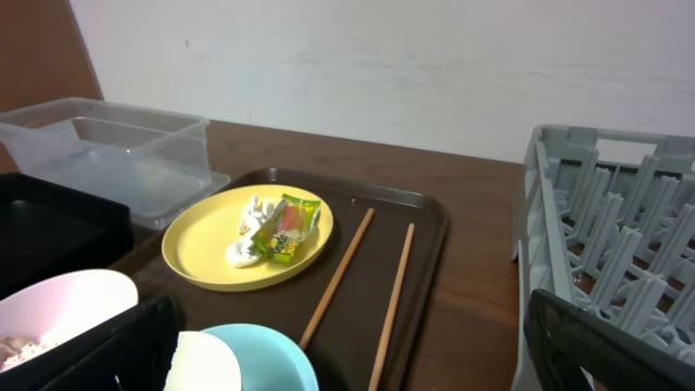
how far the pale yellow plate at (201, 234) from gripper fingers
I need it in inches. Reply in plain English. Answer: Measured at the fingertips, my distance to the pale yellow plate at (201, 234) is 14.0 in.
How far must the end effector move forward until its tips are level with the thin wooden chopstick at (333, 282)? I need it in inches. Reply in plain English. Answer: Counting only the direction the gripper points, the thin wooden chopstick at (333, 282) is ahead of the jaw tips by 7.9 in.
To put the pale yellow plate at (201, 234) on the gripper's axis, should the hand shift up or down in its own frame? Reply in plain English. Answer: For pointing at the pale yellow plate at (201, 234), the required vertical shift in the gripper's frame is down.
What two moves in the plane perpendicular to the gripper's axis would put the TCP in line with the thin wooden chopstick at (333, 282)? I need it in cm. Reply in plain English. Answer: In the end effector's frame, pointing the fingers straight at the thin wooden chopstick at (333, 282) calls for a shift of 1.1 cm to the left and 14.6 cm down.
